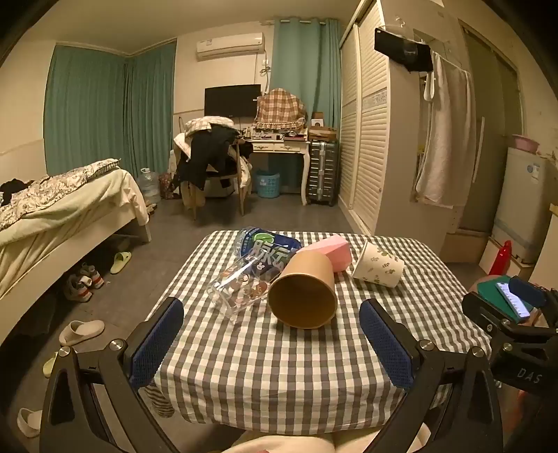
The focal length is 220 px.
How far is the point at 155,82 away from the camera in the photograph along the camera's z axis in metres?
2.233

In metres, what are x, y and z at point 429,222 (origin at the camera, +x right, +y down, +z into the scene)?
(1.043, -0.106, 1.121)

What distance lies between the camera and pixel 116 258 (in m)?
1.210

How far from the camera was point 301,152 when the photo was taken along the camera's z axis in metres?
2.080

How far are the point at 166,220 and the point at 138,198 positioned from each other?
636 millimetres

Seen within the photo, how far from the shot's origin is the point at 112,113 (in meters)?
2.139

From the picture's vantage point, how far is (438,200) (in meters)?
0.994

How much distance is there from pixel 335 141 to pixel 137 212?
2030mm

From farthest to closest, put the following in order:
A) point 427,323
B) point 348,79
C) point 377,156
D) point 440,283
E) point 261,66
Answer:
point 261,66, point 348,79, point 377,156, point 440,283, point 427,323

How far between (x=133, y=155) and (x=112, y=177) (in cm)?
240.7

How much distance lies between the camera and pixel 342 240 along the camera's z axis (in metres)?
0.359

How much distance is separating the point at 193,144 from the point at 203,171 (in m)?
0.225

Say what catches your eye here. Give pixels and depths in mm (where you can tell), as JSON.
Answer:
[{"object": "wardrobe", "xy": [370, 139], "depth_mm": 1385}, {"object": "checked table", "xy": [286, 366], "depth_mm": 213}, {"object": "clear printed glass", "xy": [237, 289]}, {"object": "pink cup", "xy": [328, 253]}, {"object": "white leaf-print cup", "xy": [378, 265], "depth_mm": 314}, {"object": "blue bottle", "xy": [265, 247], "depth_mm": 352}]

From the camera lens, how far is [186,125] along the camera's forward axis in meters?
1.443

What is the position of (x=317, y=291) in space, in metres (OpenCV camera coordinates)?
(0.071, 0.079, 0.311)

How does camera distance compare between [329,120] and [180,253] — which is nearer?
[180,253]

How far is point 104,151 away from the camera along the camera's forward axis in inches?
87.95

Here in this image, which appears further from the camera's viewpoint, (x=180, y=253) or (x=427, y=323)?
(x=180, y=253)
